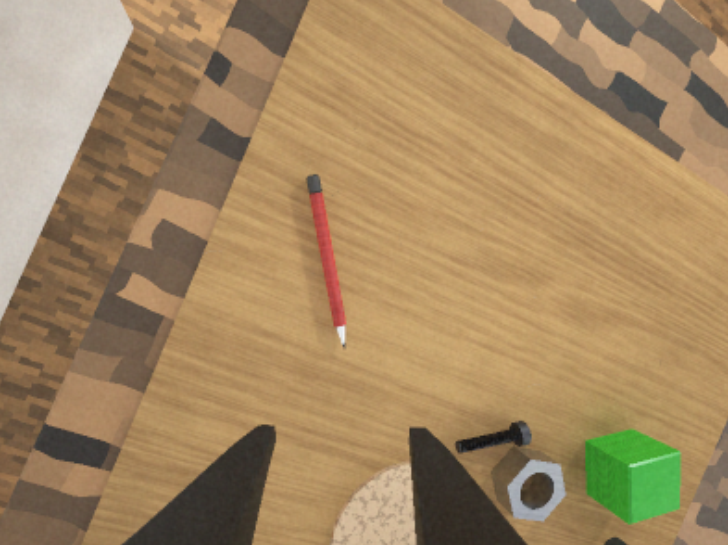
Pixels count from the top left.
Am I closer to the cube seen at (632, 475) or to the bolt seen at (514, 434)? The bolt
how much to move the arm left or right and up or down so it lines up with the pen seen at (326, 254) Left 1.5cm, up 2.2cm
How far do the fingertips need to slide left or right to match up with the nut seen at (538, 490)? Right 11.9cm
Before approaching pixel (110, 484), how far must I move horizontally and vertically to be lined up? Left 12.7cm, down 8.1cm
